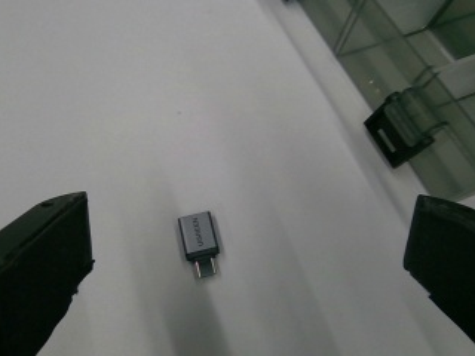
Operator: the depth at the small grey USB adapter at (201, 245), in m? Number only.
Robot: 0.135
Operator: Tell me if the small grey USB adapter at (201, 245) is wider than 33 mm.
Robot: no
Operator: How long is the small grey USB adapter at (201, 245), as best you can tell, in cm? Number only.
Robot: 2.7
